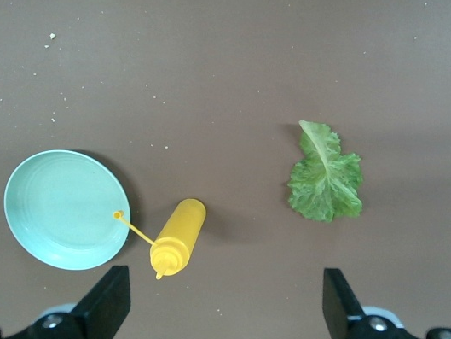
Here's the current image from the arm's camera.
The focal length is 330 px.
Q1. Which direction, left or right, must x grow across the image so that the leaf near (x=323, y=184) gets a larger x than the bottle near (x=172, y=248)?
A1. right

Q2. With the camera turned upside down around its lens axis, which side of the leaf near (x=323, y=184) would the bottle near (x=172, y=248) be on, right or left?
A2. right

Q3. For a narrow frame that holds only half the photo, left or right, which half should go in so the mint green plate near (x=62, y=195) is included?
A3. left

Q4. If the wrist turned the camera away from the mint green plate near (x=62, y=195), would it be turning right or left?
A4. right

